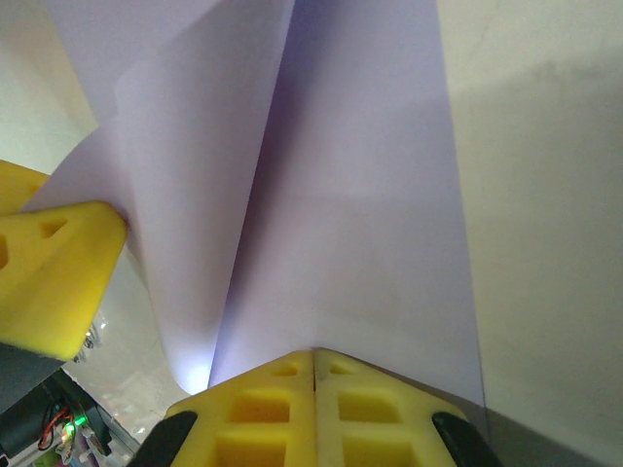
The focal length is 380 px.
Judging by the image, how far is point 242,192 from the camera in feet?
0.251

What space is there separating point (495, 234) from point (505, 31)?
26mm

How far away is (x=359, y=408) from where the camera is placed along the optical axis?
0.073m

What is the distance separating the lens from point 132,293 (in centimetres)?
15.9

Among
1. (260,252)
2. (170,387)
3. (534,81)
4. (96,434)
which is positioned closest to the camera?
(534,81)

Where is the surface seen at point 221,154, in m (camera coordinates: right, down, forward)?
(-0.016, -0.015, 0.071)

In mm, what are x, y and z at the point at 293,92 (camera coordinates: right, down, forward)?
(-3, -24, 66)

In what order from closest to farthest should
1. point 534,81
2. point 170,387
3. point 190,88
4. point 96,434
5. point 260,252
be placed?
point 534,81
point 190,88
point 260,252
point 170,387
point 96,434

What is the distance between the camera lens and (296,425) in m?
0.060

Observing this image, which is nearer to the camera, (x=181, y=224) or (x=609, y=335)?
(x=609, y=335)

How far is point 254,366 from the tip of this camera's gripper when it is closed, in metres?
0.028

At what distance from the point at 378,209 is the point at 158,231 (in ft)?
0.167

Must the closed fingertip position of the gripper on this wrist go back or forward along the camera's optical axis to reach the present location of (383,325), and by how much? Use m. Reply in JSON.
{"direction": "back", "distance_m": 0.020}

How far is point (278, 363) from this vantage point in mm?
82

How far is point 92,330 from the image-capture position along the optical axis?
0.230 m

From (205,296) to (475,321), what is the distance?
63mm

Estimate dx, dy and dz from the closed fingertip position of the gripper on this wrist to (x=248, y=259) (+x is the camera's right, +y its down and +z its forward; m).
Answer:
(-0.016, -0.027, 0.000)

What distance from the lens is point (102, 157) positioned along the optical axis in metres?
0.090

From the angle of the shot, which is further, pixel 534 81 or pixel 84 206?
pixel 84 206

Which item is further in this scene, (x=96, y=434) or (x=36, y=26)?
(x=96, y=434)

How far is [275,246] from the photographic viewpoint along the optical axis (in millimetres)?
85

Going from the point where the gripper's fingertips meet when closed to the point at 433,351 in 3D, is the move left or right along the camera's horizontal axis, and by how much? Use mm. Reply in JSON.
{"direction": "right", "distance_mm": 21}

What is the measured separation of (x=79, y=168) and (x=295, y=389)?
0.072m

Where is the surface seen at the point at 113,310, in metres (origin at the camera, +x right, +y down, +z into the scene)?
(-0.096, 0.038, 0.187)

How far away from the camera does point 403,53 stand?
0.170 feet

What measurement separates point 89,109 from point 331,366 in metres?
0.106
